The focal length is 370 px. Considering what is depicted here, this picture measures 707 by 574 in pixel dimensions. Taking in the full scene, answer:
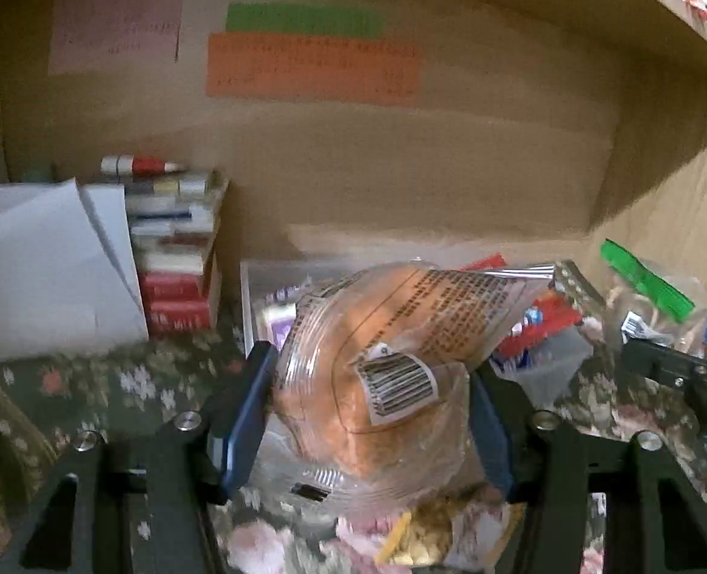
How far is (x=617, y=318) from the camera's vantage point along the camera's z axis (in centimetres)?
15.1

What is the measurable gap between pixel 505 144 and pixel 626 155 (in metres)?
0.197

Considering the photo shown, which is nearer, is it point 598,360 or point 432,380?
point 432,380

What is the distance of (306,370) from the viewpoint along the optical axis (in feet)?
0.327

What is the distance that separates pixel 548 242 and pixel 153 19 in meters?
0.555

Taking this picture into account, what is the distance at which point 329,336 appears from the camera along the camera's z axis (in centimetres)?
10.1

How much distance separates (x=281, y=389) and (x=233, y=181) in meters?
0.297

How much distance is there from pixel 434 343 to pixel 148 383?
0.229 meters

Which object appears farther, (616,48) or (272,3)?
(616,48)

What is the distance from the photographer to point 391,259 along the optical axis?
44.3cm

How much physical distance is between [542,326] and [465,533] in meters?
0.160

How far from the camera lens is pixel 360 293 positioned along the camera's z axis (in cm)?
10.6

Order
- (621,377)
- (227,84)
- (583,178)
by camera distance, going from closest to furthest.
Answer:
(227,84), (621,377), (583,178)

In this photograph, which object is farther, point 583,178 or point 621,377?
point 583,178

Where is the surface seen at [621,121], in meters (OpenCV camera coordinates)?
(0.372, -0.222, 0.382)

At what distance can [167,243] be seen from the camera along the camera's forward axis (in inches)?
10.26

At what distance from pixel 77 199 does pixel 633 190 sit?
598mm

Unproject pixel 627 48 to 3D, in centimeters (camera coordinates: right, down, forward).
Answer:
(33.7, -28.4, 29.3)

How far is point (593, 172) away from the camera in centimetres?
42.8

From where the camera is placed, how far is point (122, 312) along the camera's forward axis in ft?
0.869

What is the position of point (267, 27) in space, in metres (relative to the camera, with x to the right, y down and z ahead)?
(-0.080, -0.228, 0.267)

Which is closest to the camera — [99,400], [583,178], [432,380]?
[432,380]

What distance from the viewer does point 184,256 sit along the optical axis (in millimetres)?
277
